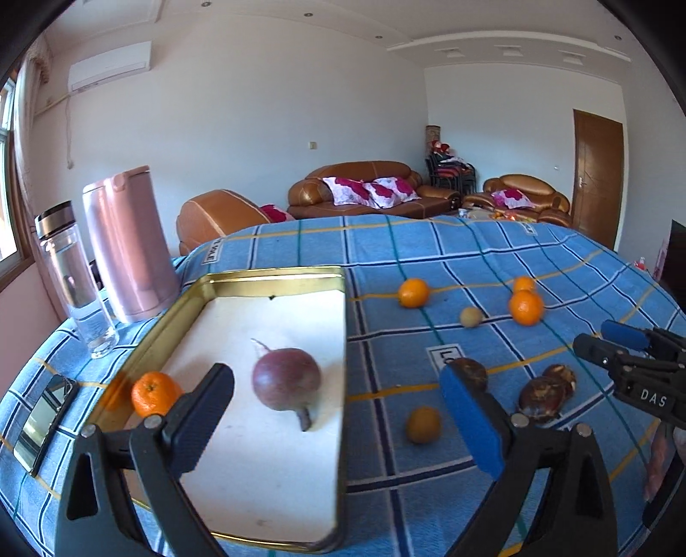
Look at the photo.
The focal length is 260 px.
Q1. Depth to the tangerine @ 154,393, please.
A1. About 0.16 metres.

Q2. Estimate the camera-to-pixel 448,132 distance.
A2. About 3.53 metres from the camera.

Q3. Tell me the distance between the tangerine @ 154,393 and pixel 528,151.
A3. My estimate is 4.48 metres.

